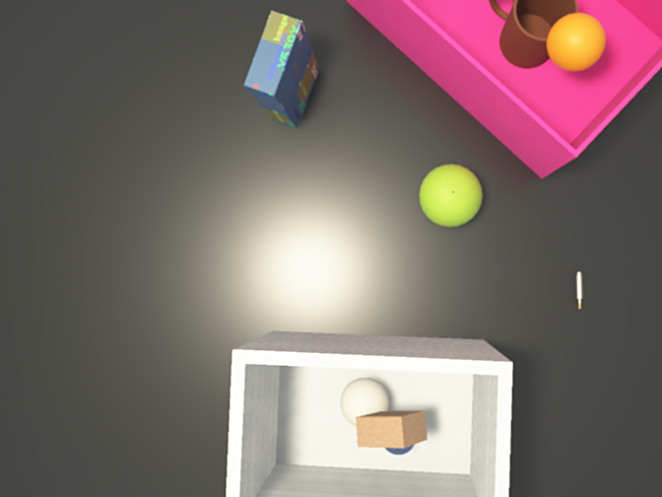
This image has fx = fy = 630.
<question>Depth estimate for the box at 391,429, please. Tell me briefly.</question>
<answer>In this image, the depth of the box at 391,429 is roughly 75.1 centimetres.</answer>
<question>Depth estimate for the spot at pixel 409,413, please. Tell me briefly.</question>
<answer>In this image, the depth of the spot at pixel 409,413 is roughly 77.3 centimetres.</answer>
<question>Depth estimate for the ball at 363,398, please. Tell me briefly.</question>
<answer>In this image, the depth of the ball at 363,398 is roughly 82.8 centimetres.</answer>
